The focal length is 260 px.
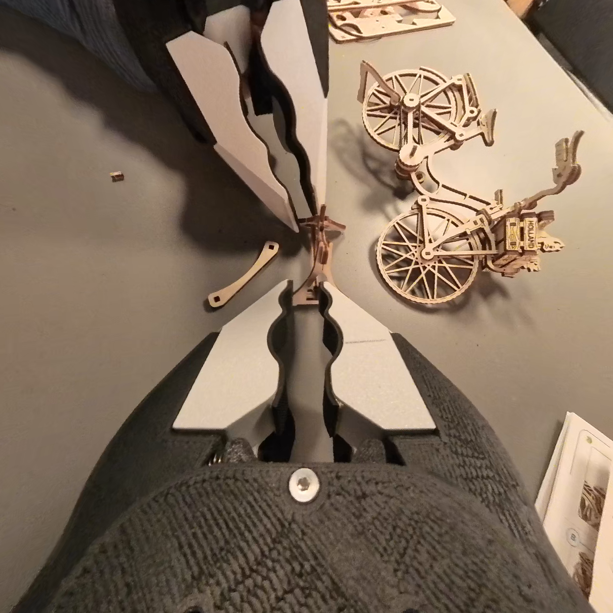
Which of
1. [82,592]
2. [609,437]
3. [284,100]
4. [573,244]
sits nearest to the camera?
[82,592]

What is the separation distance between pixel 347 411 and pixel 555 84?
1.461ft

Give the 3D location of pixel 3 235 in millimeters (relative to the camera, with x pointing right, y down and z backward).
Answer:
(-168, -39, -143)

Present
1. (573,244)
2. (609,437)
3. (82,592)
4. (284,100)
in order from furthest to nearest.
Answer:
(573,244), (609,437), (284,100), (82,592)

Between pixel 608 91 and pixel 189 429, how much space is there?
0.592 meters

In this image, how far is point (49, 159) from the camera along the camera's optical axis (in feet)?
0.532

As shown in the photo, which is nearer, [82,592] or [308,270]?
[82,592]

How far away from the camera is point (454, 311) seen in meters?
0.173

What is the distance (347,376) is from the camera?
0.078 metres

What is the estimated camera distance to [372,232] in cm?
18.4

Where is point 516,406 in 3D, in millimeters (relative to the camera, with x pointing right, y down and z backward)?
(129, 62, -158)

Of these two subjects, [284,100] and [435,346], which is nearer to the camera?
[284,100]

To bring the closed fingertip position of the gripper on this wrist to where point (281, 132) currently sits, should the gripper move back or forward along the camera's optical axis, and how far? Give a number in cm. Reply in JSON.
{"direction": "forward", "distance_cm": 2.2}

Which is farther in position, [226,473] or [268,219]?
[268,219]

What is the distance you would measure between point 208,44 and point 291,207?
0.079 m

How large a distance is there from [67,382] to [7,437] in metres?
0.029

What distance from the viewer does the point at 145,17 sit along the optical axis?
0.108 metres

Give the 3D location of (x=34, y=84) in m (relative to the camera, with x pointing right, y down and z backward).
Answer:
(-0.189, -0.154, -0.179)

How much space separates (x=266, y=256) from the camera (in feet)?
0.528

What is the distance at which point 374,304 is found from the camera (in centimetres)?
16.6

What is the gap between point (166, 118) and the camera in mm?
188

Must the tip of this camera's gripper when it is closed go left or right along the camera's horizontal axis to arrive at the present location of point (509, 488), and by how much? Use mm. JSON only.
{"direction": "right", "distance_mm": 42}

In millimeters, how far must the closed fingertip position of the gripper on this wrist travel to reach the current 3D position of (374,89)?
162

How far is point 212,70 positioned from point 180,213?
3.03 inches

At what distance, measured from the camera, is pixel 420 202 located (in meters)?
0.173

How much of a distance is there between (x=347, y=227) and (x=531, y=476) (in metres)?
0.185

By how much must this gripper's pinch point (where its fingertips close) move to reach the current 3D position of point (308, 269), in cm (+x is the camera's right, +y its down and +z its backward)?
(0.1, -1.0, -1.3)
